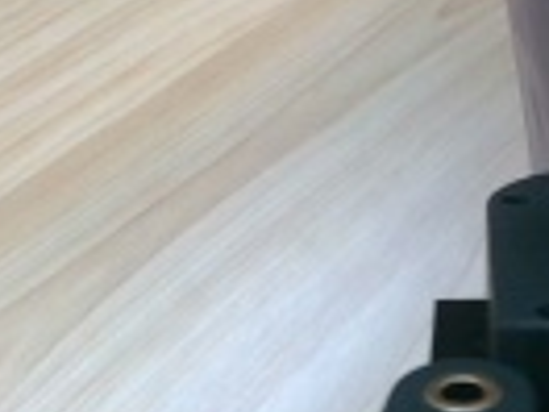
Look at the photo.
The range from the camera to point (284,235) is 0.26 m.
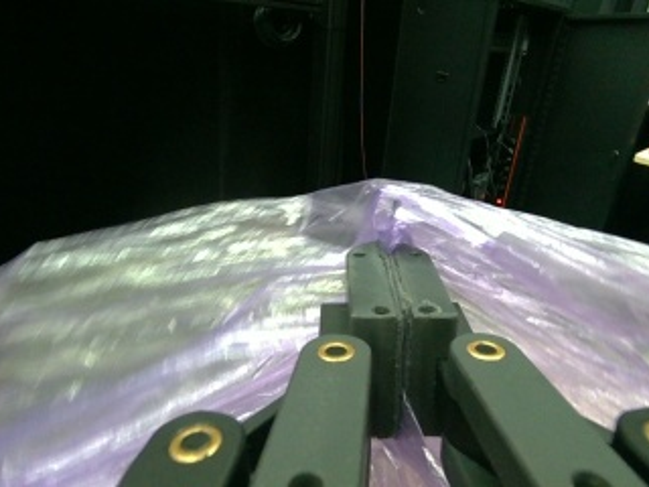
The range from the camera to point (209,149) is 1.40 m.
